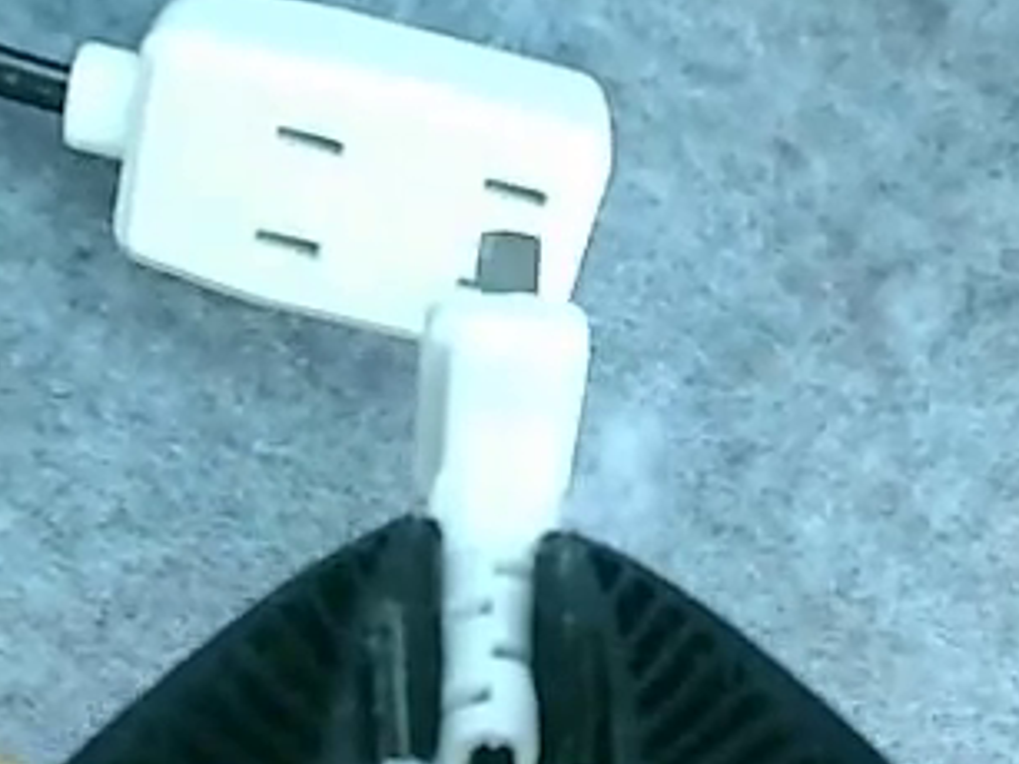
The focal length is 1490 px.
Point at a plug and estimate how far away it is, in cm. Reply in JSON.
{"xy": [320, 161], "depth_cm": 15.8}
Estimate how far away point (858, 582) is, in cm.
20.7
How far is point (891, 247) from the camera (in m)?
0.18
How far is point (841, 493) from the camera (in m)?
0.20
